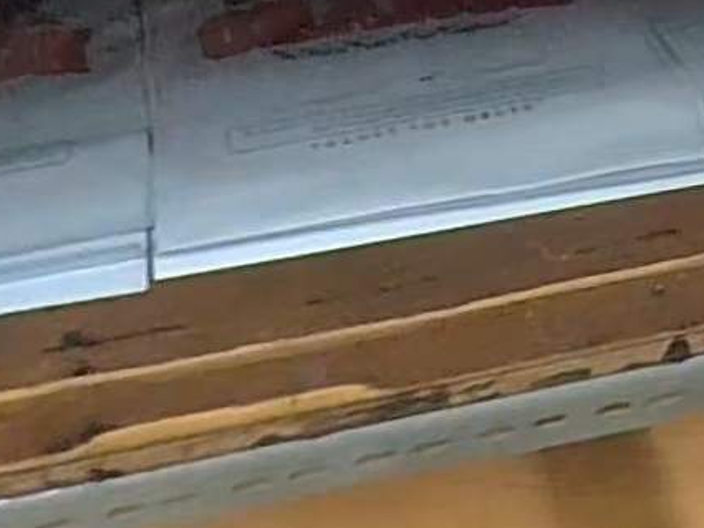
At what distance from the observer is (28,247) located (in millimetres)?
431

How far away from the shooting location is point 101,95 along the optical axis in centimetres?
50.6

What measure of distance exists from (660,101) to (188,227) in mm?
229

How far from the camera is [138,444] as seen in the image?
0.371m

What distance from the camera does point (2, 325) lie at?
413mm

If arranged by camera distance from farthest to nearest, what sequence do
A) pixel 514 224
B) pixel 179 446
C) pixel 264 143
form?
pixel 264 143 > pixel 514 224 > pixel 179 446

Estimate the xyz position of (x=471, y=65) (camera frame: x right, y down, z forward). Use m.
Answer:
(0.060, -0.100, 0.488)

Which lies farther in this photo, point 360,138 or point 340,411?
point 360,138

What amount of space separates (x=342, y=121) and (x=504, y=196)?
0.091 m

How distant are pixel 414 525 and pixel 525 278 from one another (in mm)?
327

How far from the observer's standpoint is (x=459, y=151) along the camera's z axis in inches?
17.52

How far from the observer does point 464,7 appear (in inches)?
20.75

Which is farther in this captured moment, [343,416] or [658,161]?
[658,161]

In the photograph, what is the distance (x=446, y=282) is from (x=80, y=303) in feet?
0.500

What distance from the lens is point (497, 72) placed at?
48.2 centimetres

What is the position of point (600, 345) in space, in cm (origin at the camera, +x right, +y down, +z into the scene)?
(9.9, 3.2, 38.1)

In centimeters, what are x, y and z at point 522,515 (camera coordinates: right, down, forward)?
(11.9, 17.6, 67.1)

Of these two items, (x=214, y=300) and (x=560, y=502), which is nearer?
(x=214, y=300)

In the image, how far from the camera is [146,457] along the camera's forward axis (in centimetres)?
37.1

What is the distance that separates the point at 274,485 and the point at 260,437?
37 mm

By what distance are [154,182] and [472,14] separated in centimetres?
19.7

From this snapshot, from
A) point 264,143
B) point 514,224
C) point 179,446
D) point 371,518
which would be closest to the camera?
point 179,446

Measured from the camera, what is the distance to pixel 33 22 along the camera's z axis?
0.557m
